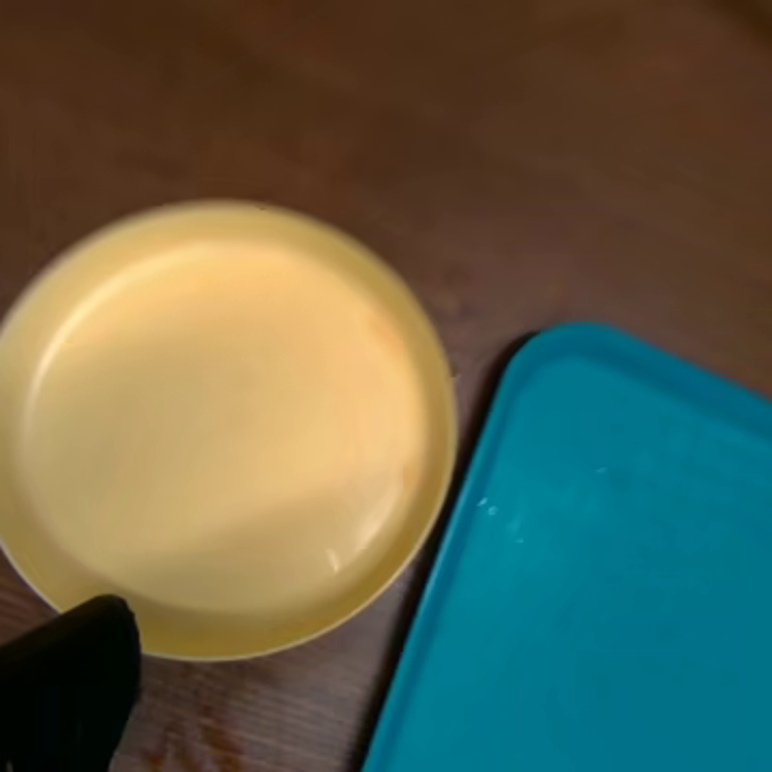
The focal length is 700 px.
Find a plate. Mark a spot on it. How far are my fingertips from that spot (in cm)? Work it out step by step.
Where the fingertips would meet: at (468, 634), depth ~ 9.5 cm
Plate: at (217, 427), depth ~ 29.6 cm
Ahead = object depth - fingertip depth = 29.6 - 9.5 = 20.1 cm
Right of the fingertips ~ -10.9 cm
Down from the fingertips ~ -1.7 cm
Distance = sqrt(ahead**2 + right**2 + down**2) = sqrt(20.1**2 + (-10.9)**2 + (-1.7)**2) = 22.9 cm
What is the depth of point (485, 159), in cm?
35.6
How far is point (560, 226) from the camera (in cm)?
36.4
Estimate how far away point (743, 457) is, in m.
0.374
